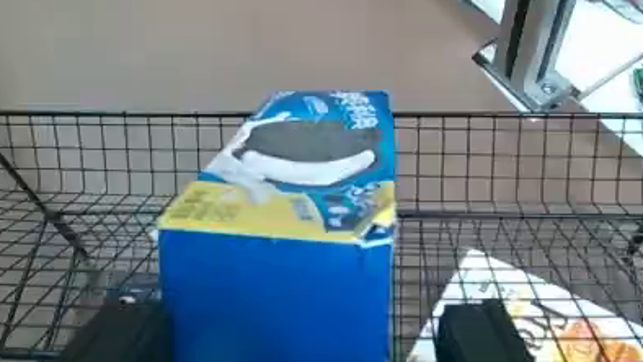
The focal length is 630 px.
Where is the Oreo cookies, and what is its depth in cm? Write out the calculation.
Position in the image: (284, 264)
Opposite edges: (157, 247), (391, 258)
Size in the image = sqrt((391 - 157)^2 + (258 - 247)^2) = 234 px
True size: about 5.6 cm
Distance from the camera = focal length * true size / size in the image = 630 * 5.6 / 234 = 15.1 cm
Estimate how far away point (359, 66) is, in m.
0.564
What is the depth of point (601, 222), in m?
0.455
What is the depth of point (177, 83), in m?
0.562
